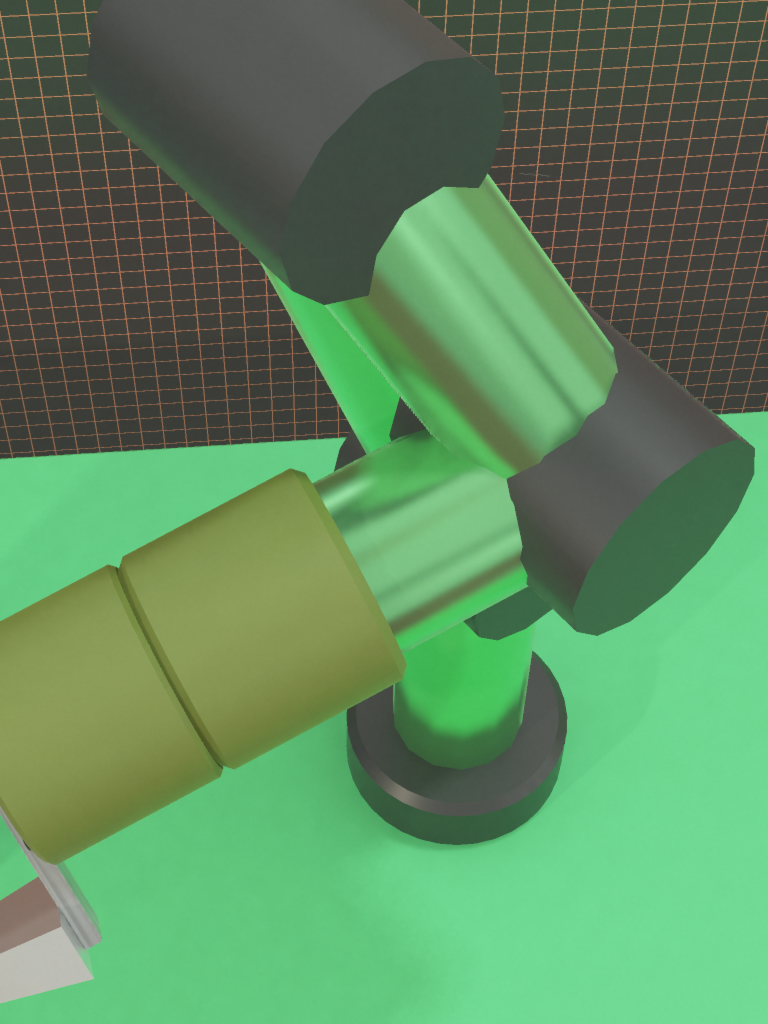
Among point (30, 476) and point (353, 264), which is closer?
point (353, 264)

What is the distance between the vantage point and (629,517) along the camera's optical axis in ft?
1.812

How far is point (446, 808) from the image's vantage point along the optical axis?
85.6 centimetres

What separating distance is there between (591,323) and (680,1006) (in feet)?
1.232

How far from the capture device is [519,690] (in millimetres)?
833

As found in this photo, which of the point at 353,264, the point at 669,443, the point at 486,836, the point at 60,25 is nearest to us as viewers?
the point at 353,264

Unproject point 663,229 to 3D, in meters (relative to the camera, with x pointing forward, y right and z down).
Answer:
(1.130, 0.151, -0.153)

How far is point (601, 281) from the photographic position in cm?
116.1

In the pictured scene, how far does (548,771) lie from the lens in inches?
34.15

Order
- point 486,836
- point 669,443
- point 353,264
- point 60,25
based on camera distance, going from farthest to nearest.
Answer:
point 60,25 > point 486,836 > point 669,443 > point 353,264

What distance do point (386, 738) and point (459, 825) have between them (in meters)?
0.047

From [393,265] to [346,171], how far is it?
4.2 cm

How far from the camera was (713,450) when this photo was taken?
56.2 cm

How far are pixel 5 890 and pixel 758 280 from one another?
0.557 m

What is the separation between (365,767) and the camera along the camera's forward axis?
86.7cm

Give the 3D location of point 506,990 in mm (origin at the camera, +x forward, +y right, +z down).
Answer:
(846, 50, 194)

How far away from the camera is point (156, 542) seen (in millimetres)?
583

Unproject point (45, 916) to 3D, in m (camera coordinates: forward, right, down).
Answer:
(0.598, -0.097, 0.116)

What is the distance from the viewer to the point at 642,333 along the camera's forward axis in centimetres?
120.2

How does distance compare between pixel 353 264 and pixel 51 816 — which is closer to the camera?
pixel 353 264

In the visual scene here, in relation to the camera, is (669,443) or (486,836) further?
(486,836)

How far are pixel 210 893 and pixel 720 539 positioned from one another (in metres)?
0.291

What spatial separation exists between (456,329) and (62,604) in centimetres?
13.4
